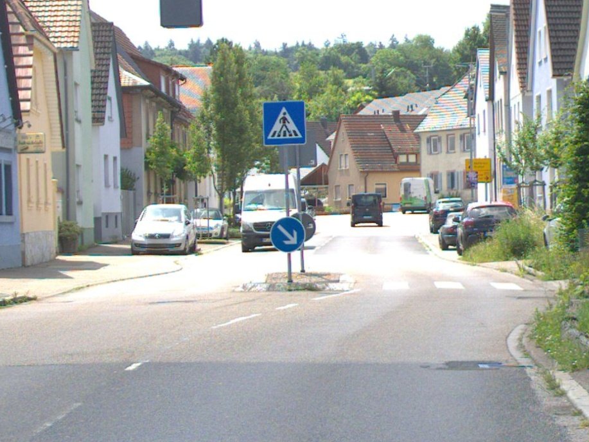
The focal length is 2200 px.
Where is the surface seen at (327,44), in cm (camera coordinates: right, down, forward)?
(57, -297, 3732)

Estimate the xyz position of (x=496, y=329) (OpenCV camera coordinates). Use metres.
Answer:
(2.36, 1.27, 25.72)

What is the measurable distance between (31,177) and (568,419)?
129ft

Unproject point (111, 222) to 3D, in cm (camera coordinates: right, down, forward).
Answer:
(-662, 6, 8002)

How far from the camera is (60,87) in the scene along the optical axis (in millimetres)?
61471

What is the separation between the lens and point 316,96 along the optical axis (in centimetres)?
3737

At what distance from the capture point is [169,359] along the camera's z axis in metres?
20.6

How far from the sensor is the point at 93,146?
240 feet

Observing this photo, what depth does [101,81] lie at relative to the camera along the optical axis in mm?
76511

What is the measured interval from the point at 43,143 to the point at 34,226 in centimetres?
211

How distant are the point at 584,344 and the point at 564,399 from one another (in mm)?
4443

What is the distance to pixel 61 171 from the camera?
6038 centimetres

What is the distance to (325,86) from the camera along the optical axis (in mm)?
37286

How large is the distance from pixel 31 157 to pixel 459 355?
33.4m

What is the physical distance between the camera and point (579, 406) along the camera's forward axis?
16420 mm

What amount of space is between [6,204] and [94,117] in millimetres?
22887

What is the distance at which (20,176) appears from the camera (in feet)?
172
